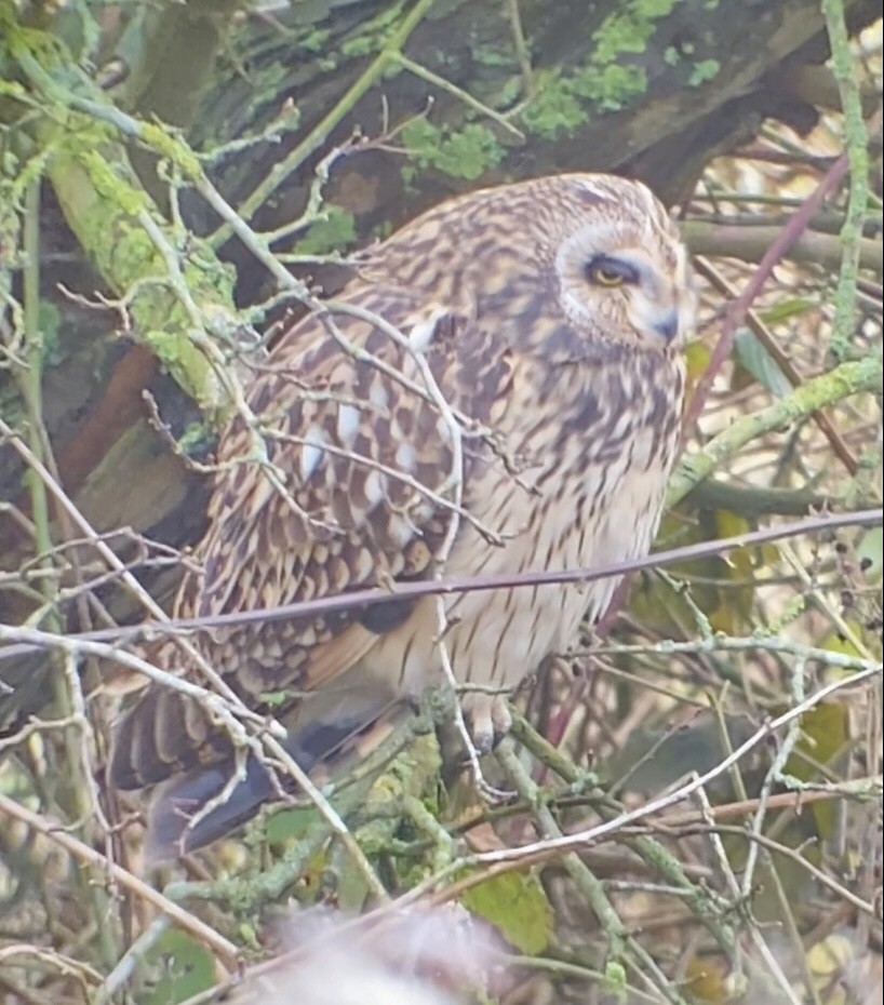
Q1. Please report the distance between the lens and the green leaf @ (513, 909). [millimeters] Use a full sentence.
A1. From where the picture was taken, the green leaf @ (513, 909) is about 1188 mm away.

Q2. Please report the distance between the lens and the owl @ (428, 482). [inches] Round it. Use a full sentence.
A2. The owl @ (428, 482) lies at roughly 47 in from the camera.

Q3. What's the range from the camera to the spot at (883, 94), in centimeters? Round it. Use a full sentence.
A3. Relative to the camera, the spot at (883, 94) sits at a depth of 146 cm.

